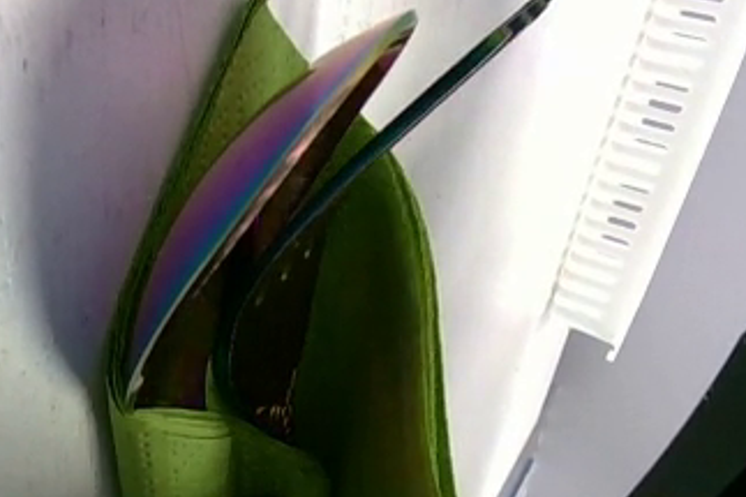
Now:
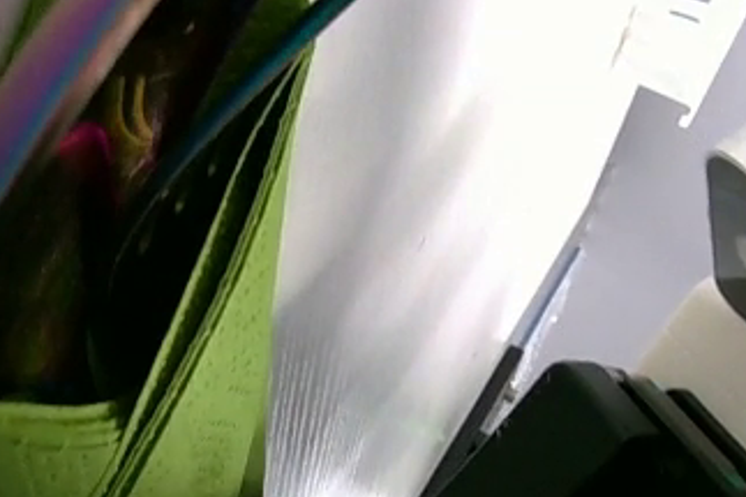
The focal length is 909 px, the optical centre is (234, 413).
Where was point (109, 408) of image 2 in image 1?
moved
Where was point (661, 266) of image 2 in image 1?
[607, 473]
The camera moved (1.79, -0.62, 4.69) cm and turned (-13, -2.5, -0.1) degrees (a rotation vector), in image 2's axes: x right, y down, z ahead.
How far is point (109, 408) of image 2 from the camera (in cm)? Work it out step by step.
Match in image 1: it moved, so can't triangulate
Estimated depth ≈ 9.1 cm
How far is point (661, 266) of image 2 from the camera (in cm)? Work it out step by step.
Match in image 1: (607, 473)
Lens distortion: too large to triangulate
Estimated depth ≈ 72.2 cm
